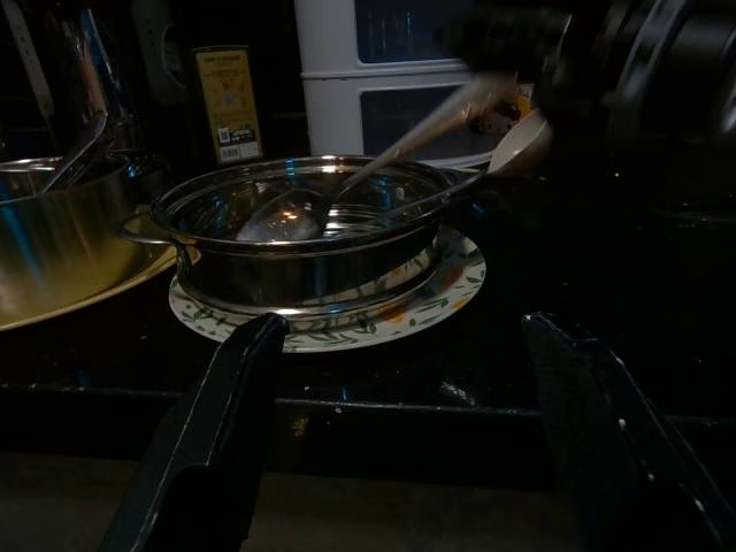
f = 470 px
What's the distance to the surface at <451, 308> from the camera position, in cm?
~24.9 cm
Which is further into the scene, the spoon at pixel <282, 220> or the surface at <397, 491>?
The spoon at pixel <282, 220>
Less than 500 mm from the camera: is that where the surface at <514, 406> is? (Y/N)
Y
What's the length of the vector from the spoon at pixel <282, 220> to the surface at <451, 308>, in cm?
~12.5 cm
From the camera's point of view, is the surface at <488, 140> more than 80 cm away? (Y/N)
N
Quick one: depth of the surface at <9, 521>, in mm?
~295 mm
